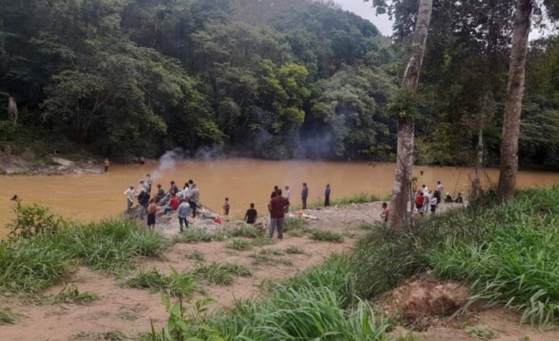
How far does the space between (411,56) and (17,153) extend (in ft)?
79.6

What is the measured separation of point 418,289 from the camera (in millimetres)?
4461

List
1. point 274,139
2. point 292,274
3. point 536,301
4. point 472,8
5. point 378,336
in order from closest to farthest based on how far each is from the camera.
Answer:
point 378,336
point 536,301
point 292,274
point 472,8
point 274,139

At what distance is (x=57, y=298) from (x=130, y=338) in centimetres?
160

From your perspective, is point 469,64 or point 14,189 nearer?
point 469,64

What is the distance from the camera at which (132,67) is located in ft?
92.7

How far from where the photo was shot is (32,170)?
82.9 ft

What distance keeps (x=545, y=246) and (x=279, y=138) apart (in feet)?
123

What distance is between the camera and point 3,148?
25.6 meters

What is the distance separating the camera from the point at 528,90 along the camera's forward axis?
16750 millimetres

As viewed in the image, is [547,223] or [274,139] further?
[274,139]

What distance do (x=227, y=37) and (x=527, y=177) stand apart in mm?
28986

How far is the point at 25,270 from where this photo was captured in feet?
19.4

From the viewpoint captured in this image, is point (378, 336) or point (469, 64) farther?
point (469, 64)

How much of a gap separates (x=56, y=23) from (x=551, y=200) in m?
29.0

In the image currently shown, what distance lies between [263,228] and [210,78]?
2708 cm

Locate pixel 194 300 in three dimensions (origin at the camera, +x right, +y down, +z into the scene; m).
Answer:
(-1.13, 1.73, 6.02)

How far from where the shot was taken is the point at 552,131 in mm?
40188

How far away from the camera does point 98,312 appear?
520cm

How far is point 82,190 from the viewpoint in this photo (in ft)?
72.6

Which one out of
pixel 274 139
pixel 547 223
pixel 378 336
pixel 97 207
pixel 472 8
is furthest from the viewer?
pixel 274 139

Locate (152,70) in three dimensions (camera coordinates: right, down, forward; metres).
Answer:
(-8.60, -6.74, 30.42)

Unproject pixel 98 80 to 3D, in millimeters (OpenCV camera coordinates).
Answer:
(-10981, -5436, 27312)
